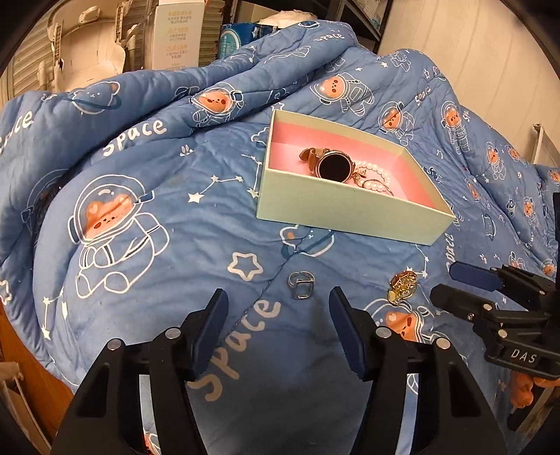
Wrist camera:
Looking through the camera, the spot at (355,319) is about 8 cm away.
From the lens, the spot at (357,173) is about 25 cm away.
In this image, the depth of the spot at (370,240) is roughly 19 cm.
The depth at the spot at (133,164) is 16 cm.
